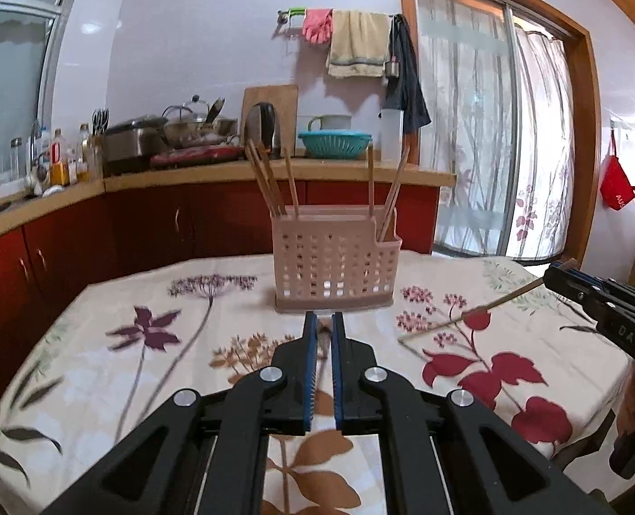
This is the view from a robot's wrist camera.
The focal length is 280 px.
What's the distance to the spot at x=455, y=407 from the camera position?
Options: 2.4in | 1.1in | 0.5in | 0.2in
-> 2.4in
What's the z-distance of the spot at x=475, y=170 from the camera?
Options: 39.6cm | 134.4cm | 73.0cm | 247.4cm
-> 134.4cm
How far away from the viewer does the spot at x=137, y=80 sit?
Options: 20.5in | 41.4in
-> 41.4in
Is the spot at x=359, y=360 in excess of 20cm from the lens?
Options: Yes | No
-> No
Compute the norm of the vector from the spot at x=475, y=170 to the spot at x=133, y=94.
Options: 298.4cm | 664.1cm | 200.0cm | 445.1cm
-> 200.0cm
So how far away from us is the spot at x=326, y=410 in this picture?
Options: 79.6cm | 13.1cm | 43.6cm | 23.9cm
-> 23.9cm
